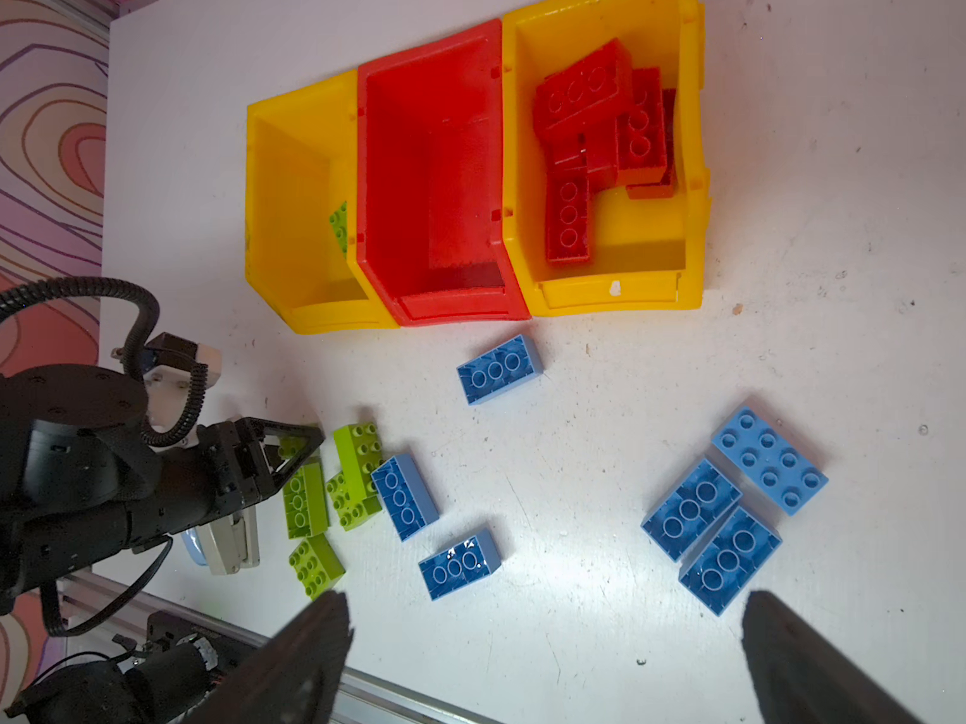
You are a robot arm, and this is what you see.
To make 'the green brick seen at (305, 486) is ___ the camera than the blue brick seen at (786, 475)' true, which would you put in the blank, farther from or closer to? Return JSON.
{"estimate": "farther from"}
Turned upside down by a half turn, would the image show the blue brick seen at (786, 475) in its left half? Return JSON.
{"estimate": "yes"}
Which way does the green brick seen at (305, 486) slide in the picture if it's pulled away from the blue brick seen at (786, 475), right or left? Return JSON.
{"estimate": "left"}
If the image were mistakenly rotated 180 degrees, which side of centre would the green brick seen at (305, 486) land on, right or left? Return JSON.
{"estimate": "right"}
